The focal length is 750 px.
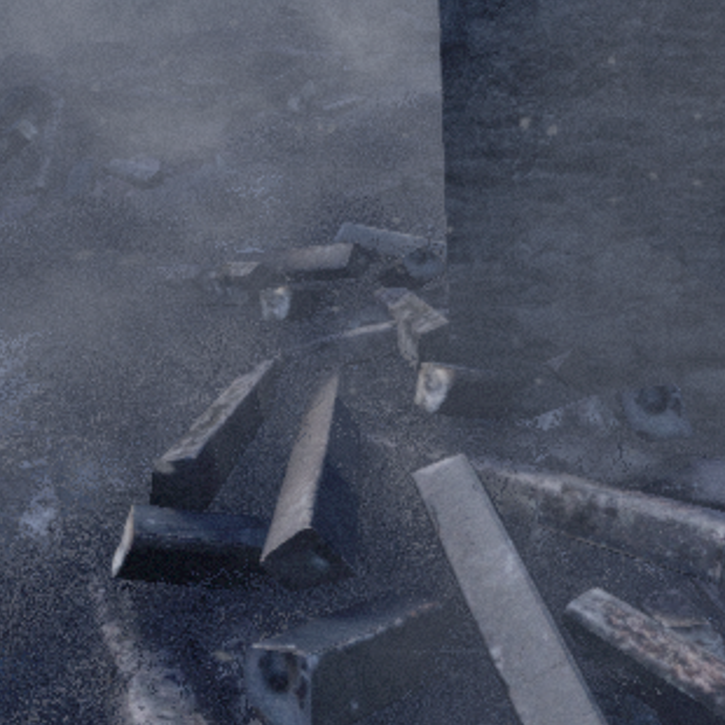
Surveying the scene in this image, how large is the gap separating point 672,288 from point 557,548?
114 cm

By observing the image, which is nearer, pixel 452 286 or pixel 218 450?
pixel 218 450

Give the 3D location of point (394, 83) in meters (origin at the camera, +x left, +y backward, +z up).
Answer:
(-0.46, -10.89, 4.14)

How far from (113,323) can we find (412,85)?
736 centimetres

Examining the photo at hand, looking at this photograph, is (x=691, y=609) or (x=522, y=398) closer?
(x=691, y=609)

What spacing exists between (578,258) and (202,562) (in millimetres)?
1889

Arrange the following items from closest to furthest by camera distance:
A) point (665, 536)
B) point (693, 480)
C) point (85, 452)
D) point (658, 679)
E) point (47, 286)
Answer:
point (658, 679), point (665, 536), point (693, 480), point (85, 452), point (47, 286)

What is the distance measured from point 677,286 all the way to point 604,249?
321 mm

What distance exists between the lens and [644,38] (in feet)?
8.38

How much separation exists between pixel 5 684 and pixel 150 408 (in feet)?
5.28

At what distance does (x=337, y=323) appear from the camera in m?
4.45

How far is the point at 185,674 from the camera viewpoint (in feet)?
8.13

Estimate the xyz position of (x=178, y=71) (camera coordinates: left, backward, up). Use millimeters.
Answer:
(2697, -10799, 4287)

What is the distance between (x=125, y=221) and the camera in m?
5.74

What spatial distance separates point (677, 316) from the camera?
3060mm

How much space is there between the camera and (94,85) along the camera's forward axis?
867 cm

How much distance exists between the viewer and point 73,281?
516cm

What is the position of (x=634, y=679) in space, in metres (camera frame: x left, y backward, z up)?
(-0.85, -2.40, -0.99)

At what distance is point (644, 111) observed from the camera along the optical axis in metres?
2.68

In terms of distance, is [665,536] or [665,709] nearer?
[665,709]

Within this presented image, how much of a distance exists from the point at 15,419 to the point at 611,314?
9.74 feet

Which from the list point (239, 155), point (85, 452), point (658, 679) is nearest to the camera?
point (658, 679)

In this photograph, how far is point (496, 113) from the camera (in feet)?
9.39
